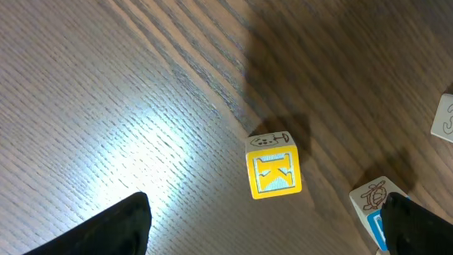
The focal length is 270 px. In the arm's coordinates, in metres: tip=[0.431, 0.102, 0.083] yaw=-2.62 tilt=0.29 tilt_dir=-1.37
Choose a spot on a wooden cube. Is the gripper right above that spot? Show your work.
Wooden cube: at (272, 157)
Where the gripper would land: (252, 154)
Error right in the picture ≈ 0.012 m
Error up in the picture ≈ -0.002 m
Picture right, in the arm's axes = (cos(yaw), sin(yaw)) = (cos(-2.62), sin(-2.62)) = (-0.867, -0.498)
Picture up, in the arm's axes = (-sin(yaw), cos(yaw)) = (0.498, -0.867)
Move = error right * picture right + error up * picture up = 0.012 * (-0.867, -0.498) + (-0.002) * (0.498, -0.867) = (-0.011, -0.004) m
New position = tip + move = (0.431, 0.102) + (-0.011, -0.004) = (0.420, 0.098) m
Length of the move = sqrt((-0.011)^2 + (-0.004)^2) = 0.012 m
Lined up (within 0.02 m)? 0.012 < 0.02, so yes
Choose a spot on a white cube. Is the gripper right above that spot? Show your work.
White cube: at (367, 196)
Where the gripper would land: (252, 154)
Error right in the picture ≈ 0.080 m
Error up in the picture ≈ -0.038 m
Picture right, in the arm's axes = (cos(yaw), sin(yaw)) = (cos(-2.62), sin(-2.62)) = (-0.867, -0.498)
Picture up, in the arm's axes = (-sin(yaw), cos(yaw)) = (0.498, -0.867)
Move = error right * picture right + error up * picture up = 0.080 * (-0.867, -0.498) + (-0.038) * (0.498, -0.867) = (-0.088, -0.007) m
New position = tip + move = (0.431, 0.102) + (-0.088, -0.007) = (0.343, 0.095) m
Length of the move = sqrt((-0.088)^2 + (-0.007)^2) = 0.088 m
Lined up (within 0.02 m)? 0.088 >= 0.02, so no
